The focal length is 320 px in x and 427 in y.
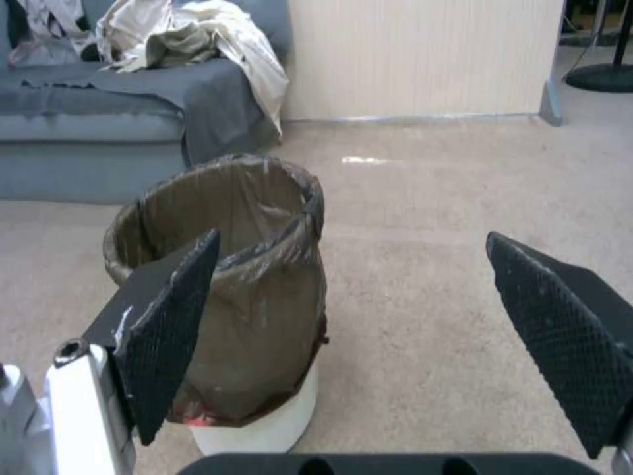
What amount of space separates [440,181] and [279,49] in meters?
0.843

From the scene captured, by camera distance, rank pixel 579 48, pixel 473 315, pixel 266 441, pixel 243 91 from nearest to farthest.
pixel 266 441, pixel 473 315, pixel 243 91, pixel 579 48

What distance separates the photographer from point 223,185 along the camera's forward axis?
1.608 feet

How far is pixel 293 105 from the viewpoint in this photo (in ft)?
5.219

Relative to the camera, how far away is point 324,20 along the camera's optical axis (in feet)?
4.686

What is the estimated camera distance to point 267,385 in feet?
1.174

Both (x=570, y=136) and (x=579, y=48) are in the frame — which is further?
(x=579, y=48)

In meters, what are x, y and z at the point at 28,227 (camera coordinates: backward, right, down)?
(-1.040, -0.933, -0.042)

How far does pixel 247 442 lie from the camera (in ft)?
1.296

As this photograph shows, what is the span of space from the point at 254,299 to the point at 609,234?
840 millimetres

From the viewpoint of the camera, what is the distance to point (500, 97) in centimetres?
139.3

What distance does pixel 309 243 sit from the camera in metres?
0.336

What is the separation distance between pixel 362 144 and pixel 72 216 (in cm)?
104.7

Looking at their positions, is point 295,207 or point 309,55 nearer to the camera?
point 295,207

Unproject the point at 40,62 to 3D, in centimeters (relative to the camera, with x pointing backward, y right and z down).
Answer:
(-147.5, -127.0, -62.8)

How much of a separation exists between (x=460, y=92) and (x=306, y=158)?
2.410ft

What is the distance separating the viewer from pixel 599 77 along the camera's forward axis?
1.606 meters

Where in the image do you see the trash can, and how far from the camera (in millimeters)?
(244, 297), 299 millimeters
